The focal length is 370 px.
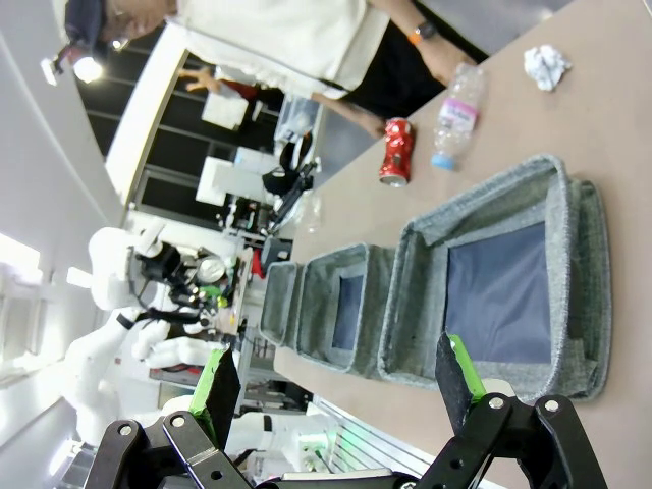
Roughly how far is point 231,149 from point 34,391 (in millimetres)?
3961

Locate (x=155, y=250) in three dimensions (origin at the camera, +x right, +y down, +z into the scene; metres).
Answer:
(-0.325, -0.008, 0.673)

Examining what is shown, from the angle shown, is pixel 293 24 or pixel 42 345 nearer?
pixel 293 24

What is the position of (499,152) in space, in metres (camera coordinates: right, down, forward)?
(0.241, -0.139, 0.458)

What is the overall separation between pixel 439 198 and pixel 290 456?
84.8cm

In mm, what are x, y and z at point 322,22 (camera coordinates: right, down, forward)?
(-2, -486, 681)

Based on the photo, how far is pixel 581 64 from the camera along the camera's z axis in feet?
1.078

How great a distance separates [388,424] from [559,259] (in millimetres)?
410

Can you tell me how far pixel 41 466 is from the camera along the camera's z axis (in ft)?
8.286

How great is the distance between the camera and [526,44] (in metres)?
0.420

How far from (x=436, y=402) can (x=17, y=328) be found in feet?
10.481

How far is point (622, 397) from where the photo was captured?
0.232 metres

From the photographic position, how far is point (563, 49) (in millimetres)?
354

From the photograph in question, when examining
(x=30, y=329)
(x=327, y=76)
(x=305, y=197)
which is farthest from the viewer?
(x=30, y=329)

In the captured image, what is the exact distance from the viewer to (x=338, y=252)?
713 millimetres

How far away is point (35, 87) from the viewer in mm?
1850

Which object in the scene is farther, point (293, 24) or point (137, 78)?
point (137, 78)

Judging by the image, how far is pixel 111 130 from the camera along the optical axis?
420.4 cm

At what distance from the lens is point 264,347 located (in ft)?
8.662

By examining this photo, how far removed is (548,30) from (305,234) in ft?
3.067

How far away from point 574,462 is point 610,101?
39.9 centimetres

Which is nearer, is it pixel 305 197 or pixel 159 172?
pixel 305 197

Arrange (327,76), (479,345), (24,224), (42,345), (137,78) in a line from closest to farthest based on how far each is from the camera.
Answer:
(479,345) < (327,76) < (24,224) < (42,345) < (137,78)
